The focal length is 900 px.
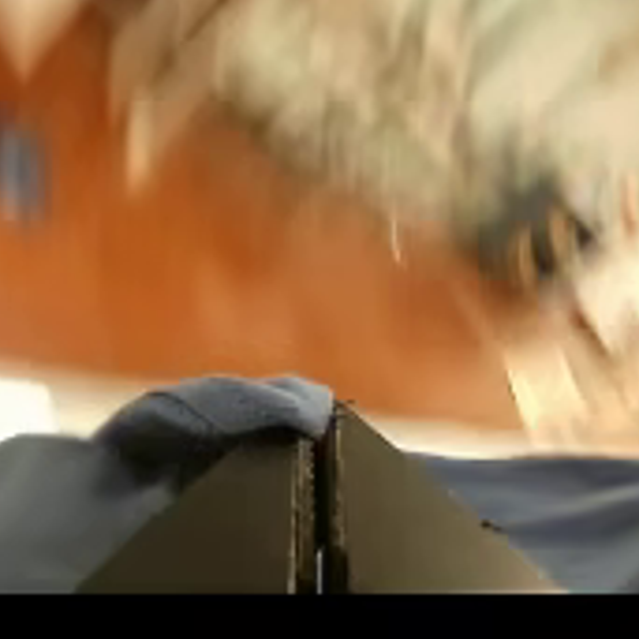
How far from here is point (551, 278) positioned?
1.795m

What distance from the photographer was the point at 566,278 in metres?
1.785

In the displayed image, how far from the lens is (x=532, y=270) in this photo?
5.914ft

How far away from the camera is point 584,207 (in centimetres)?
175.2

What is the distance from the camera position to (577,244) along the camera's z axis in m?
1.771
